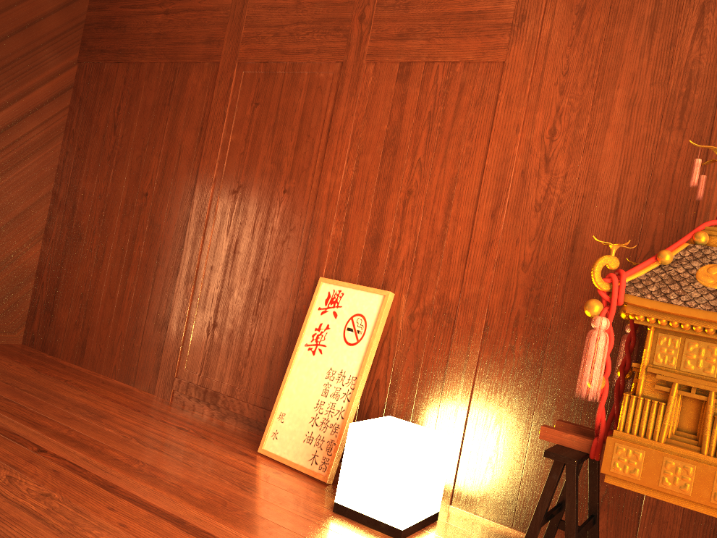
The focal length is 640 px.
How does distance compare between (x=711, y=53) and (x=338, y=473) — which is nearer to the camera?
(x=711, y=53)

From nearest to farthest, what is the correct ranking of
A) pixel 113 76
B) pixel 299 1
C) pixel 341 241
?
pixel 341 241
pixel 299 1
pixel 113 76

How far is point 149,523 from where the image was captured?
194cm

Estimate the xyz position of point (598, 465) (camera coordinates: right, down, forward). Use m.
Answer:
(0.79, 0.64, 2.04)

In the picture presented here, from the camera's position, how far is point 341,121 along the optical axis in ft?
9.73

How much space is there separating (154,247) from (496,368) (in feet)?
6.76

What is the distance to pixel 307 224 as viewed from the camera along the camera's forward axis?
3.02m

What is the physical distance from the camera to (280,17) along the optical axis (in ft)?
10.6

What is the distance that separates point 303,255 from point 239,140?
2.50 feet

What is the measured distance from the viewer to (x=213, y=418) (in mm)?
3207

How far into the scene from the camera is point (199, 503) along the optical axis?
214cm

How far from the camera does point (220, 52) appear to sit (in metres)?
3.45

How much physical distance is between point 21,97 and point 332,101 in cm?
206

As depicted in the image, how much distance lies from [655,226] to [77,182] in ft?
10.9

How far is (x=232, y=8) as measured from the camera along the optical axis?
3.43 meters

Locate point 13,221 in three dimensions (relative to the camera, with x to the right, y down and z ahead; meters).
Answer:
(-2.06, -0.28, 3.98)

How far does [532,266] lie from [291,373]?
114cm

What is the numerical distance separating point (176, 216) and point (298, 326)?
1038mm

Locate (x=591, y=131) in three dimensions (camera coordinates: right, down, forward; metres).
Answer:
(0.87, -0.51, 2.34)

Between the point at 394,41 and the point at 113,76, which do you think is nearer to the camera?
the point at 394,41

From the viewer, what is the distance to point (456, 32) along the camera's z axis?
2.69 m

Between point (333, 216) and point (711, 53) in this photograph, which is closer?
point (711, 53)

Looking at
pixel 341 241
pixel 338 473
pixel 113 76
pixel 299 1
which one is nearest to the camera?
pixel 338 473
